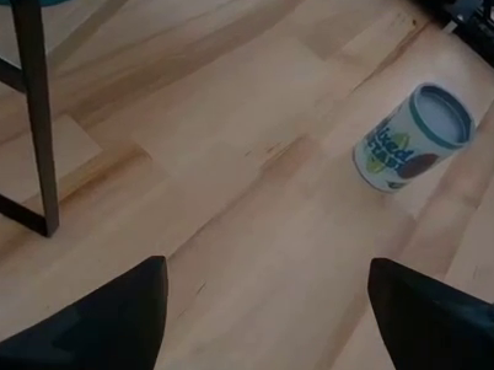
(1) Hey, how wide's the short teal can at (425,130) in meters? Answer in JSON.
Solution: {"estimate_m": 0.056}
